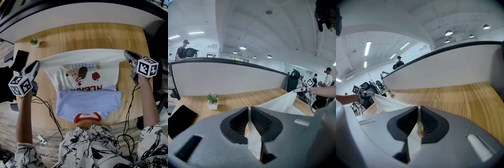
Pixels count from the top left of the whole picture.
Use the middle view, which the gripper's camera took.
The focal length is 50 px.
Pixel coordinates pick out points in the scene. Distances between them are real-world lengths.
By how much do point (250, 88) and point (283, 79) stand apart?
0.628 m

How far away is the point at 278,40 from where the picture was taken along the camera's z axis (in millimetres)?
2938

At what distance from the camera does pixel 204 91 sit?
0.256m

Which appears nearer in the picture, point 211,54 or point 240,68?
point 240,68

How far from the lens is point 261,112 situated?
8.4 centimetres

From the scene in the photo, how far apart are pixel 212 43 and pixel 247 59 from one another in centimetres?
399.8

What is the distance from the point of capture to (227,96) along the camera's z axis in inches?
13.28

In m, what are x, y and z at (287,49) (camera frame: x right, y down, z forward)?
(3.443, -3.310, 3.700)

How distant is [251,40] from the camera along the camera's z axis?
11.288 ft

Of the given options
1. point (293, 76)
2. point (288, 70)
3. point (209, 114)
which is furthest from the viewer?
point (288, 70)

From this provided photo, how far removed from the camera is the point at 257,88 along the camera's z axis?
51.6 centimetres

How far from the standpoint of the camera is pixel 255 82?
46.1 centimetres

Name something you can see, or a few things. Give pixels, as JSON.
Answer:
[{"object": "cream cloth", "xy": [254, 144]}]

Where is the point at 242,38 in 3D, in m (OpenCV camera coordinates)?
(-0.679, -3.783, 3.164)

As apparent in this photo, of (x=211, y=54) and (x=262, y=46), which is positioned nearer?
(x=211, y=54)

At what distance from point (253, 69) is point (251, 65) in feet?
0.121

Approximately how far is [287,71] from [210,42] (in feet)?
25.980

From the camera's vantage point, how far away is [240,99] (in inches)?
13.84
